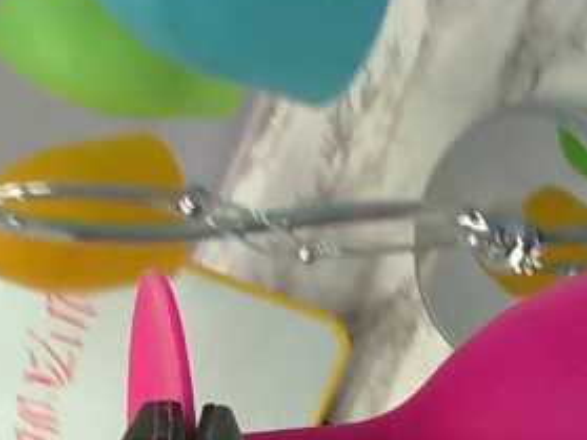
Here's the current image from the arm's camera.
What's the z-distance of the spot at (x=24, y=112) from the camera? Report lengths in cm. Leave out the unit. 61.5
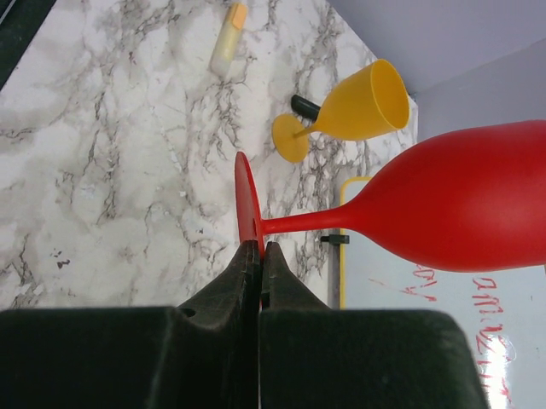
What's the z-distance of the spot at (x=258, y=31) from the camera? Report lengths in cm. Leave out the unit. 49.4
